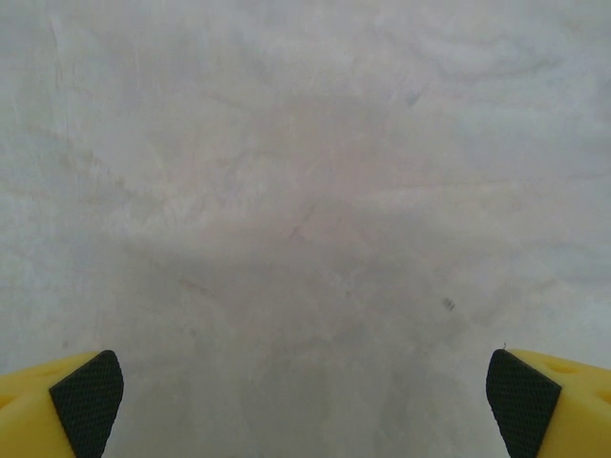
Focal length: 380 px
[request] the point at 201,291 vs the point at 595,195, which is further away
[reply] The point at 595,195
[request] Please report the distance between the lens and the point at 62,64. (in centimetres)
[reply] ~17.5 cm
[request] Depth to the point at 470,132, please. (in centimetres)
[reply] ~16.8 cm
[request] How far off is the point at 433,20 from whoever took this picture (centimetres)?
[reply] ~19.7 cm
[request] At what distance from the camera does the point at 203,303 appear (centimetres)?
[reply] ~13.2 cm
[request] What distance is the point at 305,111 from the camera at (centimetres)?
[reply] ~16.9 cm
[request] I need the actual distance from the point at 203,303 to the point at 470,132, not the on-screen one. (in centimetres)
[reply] ~13.6 cm
